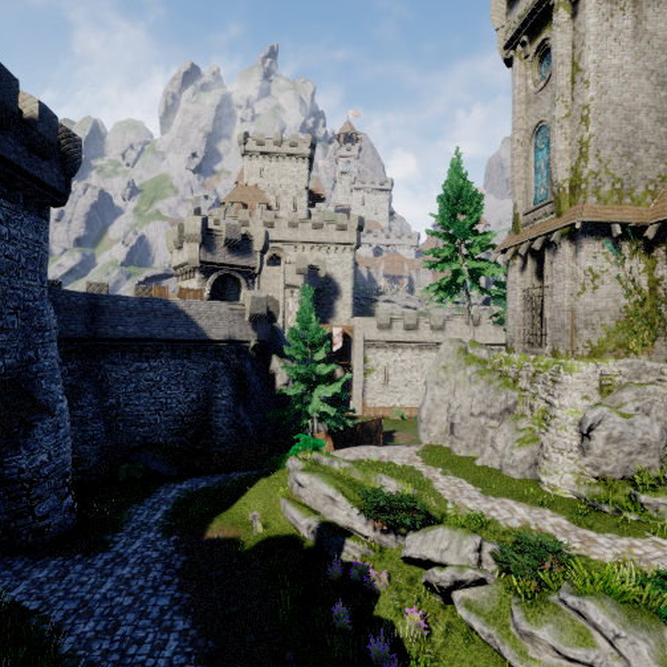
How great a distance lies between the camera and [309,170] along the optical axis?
2748 inches

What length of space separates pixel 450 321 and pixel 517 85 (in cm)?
2815

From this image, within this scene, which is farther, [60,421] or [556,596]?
[60,421]

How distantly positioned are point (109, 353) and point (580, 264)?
24.9 m

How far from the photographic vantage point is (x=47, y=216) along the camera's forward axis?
17.3m

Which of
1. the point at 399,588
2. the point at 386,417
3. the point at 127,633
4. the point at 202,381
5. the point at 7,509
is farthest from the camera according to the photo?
the point at 386,417

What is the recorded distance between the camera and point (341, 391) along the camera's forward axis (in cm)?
2772

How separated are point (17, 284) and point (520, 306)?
2297 cm

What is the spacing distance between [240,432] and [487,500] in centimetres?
1713

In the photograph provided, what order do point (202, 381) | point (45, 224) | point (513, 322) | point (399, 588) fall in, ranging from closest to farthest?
1. point (399, 588)
2. point (45, 224)
3. point (513, 322)
4. point (202, 381)

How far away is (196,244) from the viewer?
31398 mm

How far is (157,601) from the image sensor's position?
12.9 m

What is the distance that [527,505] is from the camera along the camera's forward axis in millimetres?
15599

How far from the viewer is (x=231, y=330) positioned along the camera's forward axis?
28816 mm

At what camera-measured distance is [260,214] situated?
61.8 meters

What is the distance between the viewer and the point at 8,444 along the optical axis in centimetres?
1561

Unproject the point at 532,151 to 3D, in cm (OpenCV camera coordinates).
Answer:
(996, -917, 2186)

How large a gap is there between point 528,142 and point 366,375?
29769 mm

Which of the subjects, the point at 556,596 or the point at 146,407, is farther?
the point at 146,407

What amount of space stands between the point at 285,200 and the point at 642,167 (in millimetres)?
51937

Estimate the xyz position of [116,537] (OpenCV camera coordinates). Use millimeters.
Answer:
(-8847, 8274, 16848)

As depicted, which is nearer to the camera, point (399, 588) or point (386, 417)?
point (399, 588)

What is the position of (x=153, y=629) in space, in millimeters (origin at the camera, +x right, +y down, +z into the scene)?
(-5074, 8277, 11734)
